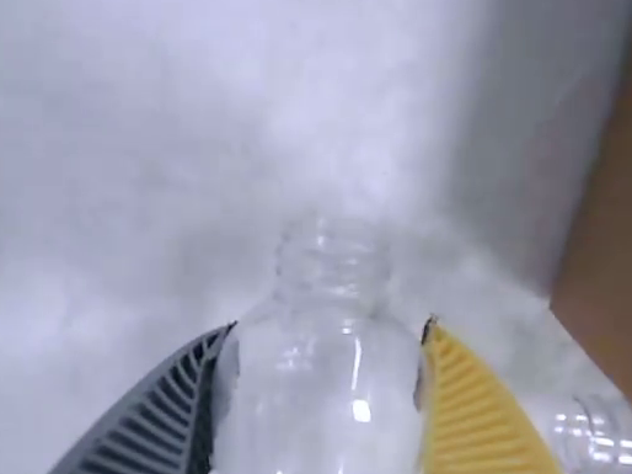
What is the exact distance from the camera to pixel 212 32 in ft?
0.399

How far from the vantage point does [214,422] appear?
0.338 feet

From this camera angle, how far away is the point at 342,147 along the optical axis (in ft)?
0.426

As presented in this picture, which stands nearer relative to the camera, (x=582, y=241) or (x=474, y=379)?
(x=474, y=379)

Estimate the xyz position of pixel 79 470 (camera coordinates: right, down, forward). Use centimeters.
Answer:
(-3.5, 3.5, 8.1)

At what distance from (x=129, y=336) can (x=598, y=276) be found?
0.112 m

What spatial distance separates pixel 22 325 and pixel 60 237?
0.086ft

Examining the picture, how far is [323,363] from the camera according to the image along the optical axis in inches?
4.40

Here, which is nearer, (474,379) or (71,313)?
(474,379)

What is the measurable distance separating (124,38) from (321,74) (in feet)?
0.142

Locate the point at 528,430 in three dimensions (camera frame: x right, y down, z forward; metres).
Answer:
(0.036, 0.033, 0.094)

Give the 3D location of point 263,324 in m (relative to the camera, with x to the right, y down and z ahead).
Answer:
(-0.011, 0.018, 0.116)

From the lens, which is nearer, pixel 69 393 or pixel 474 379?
pixel 474 379

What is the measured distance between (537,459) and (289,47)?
0.094 meters

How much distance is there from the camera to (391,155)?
0.429 ft

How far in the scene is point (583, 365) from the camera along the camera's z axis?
0.149 m

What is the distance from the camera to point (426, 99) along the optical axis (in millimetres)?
128

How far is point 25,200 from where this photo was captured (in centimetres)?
12.9

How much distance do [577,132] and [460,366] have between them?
2.46 inches

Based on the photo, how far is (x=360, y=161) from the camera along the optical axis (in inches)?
5.15

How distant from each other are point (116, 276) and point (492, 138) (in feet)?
0.314
